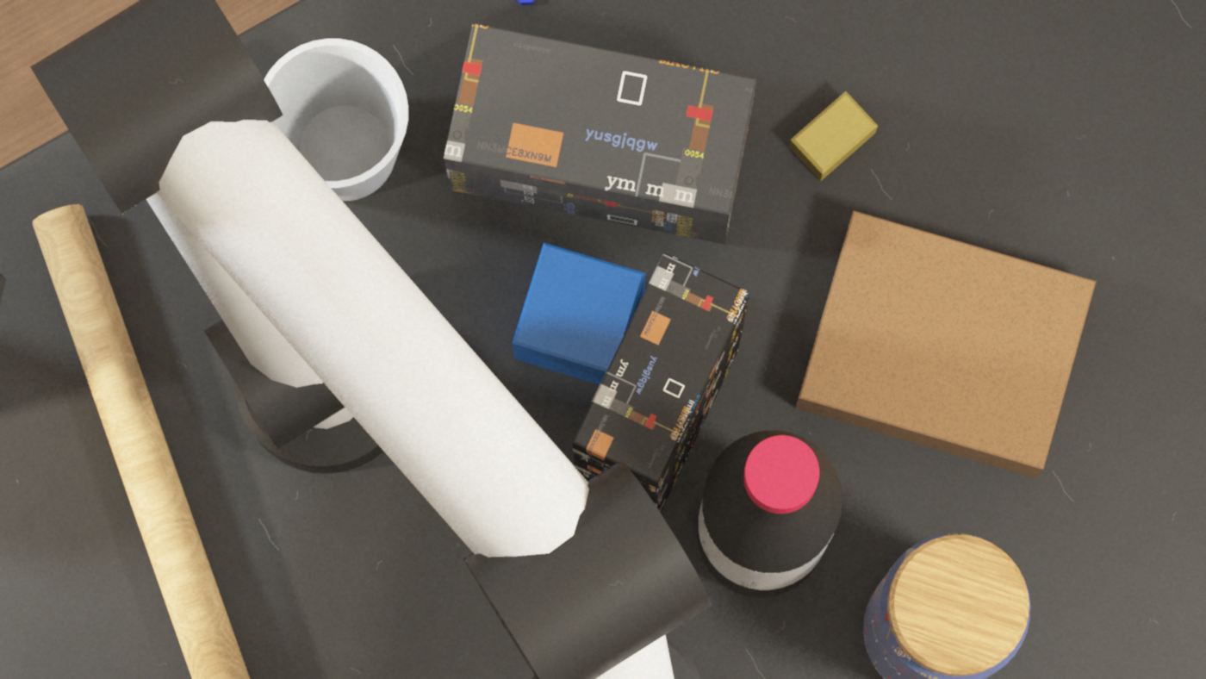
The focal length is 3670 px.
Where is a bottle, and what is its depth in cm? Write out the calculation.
Position in the image: (767, 513)
Opposite edges: (703, 492), (832, 535)
Span in the image = √((832 - 703)² + (535 - 492)²) = 136 px
Real span ≈ 5.8 cm
Distance from the camera = focal length × real span / span in the image = 3670 × 5.8 / 136 = 156.5 cm
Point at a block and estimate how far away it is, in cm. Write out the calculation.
Position in the image: (833, 136)
Opposite edges: (803, 162), (862, 110)
Span in the image = √((862 - 803)² + (162 - 110)²) = 79 px
Real span ≈ 3.7 cm
Distance from the camera = focal length × real span / span in the image = 3670 × 3.7 / 79 = 171.9 cm
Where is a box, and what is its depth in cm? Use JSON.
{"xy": [663, 377], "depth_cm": 156.9}
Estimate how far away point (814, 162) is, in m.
1.729
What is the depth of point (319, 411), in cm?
159.9
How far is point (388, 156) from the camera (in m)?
1.666
